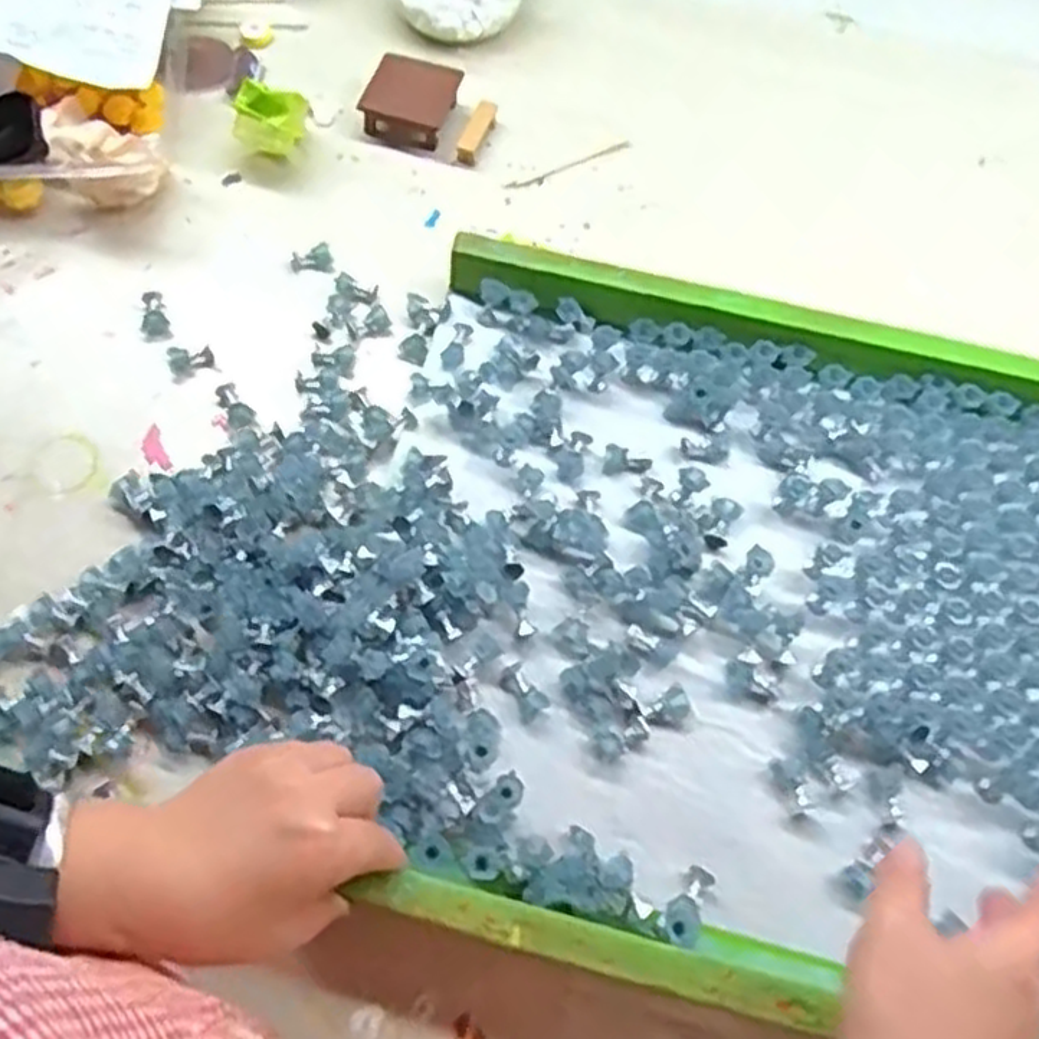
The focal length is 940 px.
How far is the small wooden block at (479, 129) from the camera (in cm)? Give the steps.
Edge pixels: (491, 102), (460, 164)
Real size ≈ 5.4 cm
Size in the image = √((491 - 460)² + (164 - 102)²) = 69 px
Distance from the camera = focal length · real size / size in the image = 940 · 5.4 / 69 = 73.6 cm
